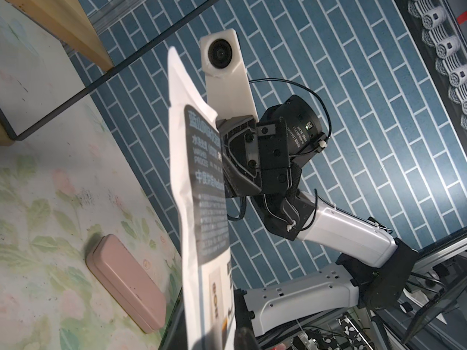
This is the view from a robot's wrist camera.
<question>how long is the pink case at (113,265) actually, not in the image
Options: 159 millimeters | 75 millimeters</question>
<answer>159 millimeters</answer>
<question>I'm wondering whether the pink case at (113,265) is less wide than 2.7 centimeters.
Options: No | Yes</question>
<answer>No</answer>
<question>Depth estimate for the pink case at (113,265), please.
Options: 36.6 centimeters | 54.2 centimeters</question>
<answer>36.6 centimeters</answer>
